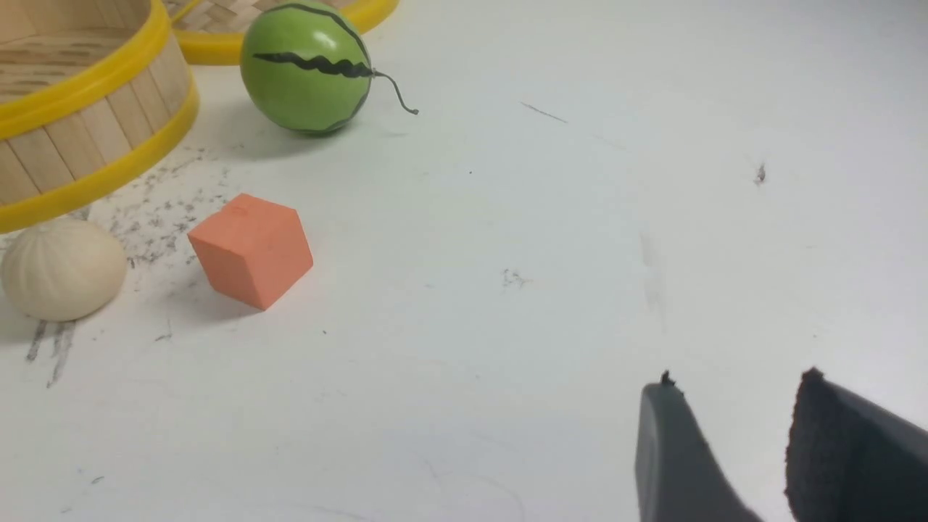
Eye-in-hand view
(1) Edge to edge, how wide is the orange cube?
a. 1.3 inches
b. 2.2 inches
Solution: b. 2.2 inches
